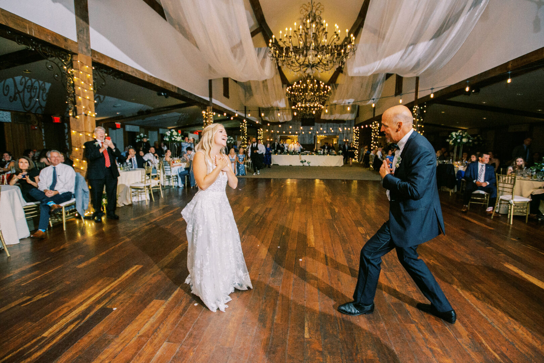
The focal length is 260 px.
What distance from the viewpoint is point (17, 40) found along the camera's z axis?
3.42 metres

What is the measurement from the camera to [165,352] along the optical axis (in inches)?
62.8

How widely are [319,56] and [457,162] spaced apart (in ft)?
18.0

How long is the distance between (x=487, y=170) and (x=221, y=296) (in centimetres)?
560

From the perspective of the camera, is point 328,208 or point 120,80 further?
point 120,80

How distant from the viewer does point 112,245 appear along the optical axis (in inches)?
131

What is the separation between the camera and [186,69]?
7.90m

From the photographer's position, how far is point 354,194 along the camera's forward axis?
22.4ft

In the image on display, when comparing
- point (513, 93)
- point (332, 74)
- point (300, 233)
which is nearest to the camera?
point (300, 233)

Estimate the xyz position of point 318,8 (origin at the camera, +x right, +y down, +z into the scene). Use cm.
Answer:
(117, -432, 645)

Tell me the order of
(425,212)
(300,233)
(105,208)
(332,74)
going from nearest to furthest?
1. (425,212)
2. (300,233)
3. (105,208)
4. (332,74)

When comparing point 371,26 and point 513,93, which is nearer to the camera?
point 371,26

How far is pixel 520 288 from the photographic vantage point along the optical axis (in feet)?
7.65

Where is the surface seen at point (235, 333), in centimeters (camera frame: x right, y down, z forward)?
(-25, 104, 176)

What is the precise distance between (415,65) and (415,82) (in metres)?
3.74

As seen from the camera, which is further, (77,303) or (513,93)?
(513,93)

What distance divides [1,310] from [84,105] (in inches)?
132

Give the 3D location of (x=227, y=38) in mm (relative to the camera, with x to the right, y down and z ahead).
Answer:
(-847, -2694, 4879)

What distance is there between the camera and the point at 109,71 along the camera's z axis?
5.00 metres

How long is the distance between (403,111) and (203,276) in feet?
5.99

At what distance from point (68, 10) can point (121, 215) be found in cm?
336

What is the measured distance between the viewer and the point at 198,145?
1.97 meters

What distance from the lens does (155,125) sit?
17.7 metres
